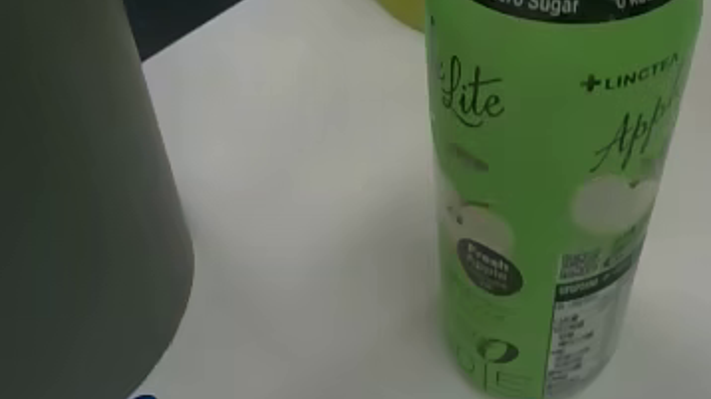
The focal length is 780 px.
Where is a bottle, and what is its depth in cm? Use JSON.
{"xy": [561, 28], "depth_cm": 15.3}
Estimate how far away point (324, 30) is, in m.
0.419
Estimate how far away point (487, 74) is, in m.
0.164
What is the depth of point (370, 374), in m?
0.283
